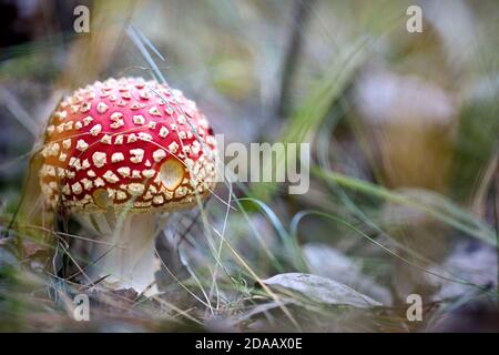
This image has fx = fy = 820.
### For my lab report, what is the width of the fly agaric mushroom at [126, 169]?
A) 7 cm B) 4 cm C) 3 cm D) 1 cm
A)

### Give me the width of the mushroom stem at [125, 252], please.
A) 11 cm B) 6 cm C) 20 cm D) 3 cm
D)

